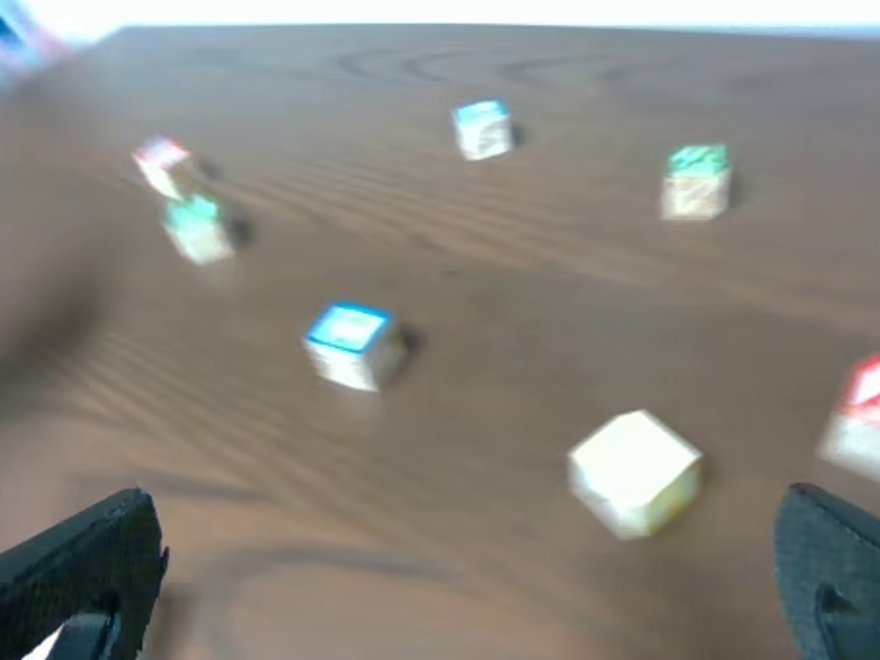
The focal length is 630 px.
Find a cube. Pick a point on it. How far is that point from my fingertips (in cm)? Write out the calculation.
Where the fingertips would meet: pixel (455, 538), depth: about 9.5 cm
Cube: pixel (633, 466), depth: about 23.6 cm
Ahead = object depth - fingertip depth = 23.6 - 9.5 = 14.1 cm
Right of the fingertips: about 6.6 cm
Down from the fingertips: about 2.5 cm
Straight-line distance = sqrt(ahead^2 + right^2 + down^2) = sqrt(14.1^2 + 6.6^2 + 2.5^2) = 15.8 cm
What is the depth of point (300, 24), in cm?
77.4
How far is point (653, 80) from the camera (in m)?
0.506
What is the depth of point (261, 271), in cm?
41.8
